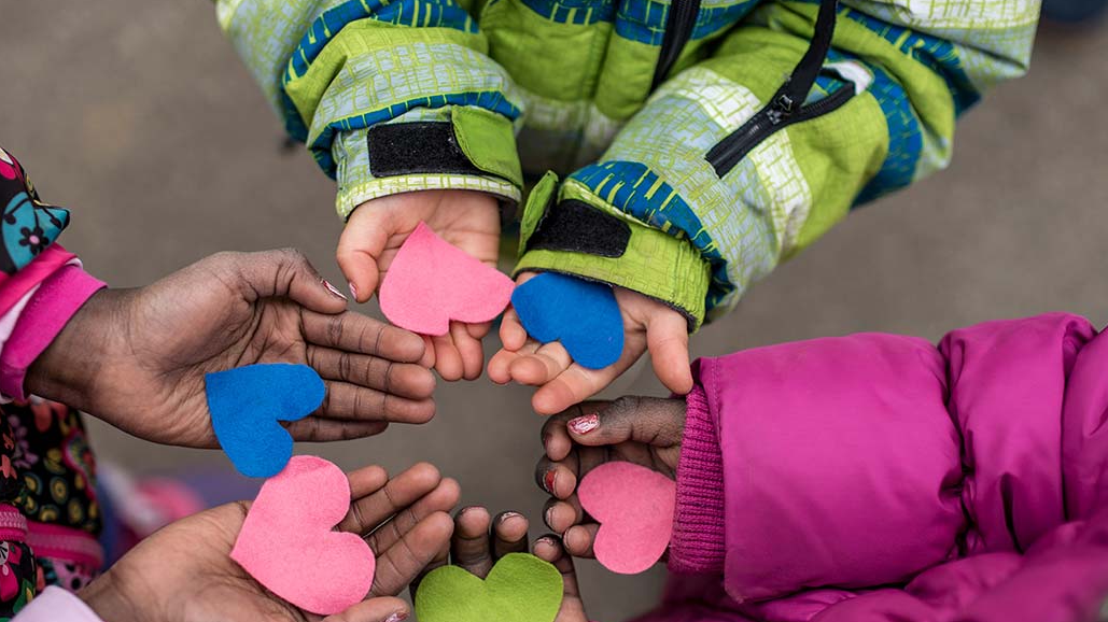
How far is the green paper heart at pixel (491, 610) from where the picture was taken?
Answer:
19.3in
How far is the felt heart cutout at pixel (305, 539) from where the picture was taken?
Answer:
18.9in
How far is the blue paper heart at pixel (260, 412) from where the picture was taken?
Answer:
19.2in
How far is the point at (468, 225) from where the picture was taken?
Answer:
20.3in
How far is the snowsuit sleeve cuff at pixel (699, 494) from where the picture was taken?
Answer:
17.9in
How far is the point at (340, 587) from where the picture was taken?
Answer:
18.7in
